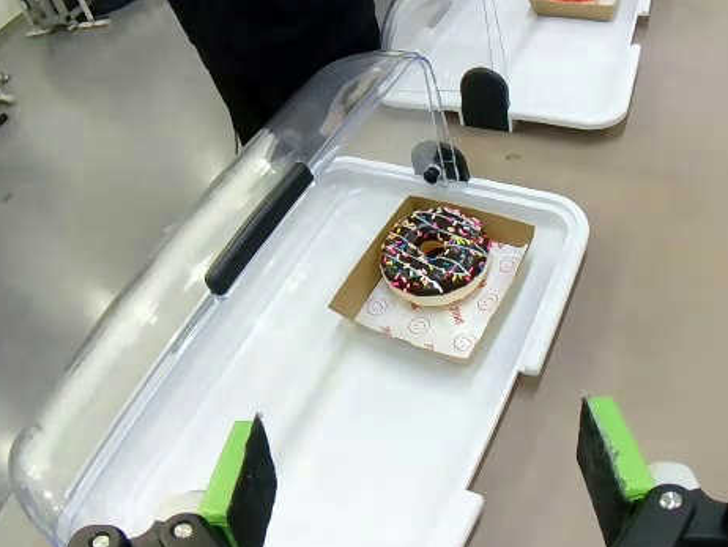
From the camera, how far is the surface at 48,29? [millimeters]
4294
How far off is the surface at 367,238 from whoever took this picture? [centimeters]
54.3
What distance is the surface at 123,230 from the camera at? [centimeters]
211.2
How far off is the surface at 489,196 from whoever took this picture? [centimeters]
51.7
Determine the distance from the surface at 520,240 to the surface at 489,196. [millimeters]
61
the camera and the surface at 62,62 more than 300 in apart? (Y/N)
N
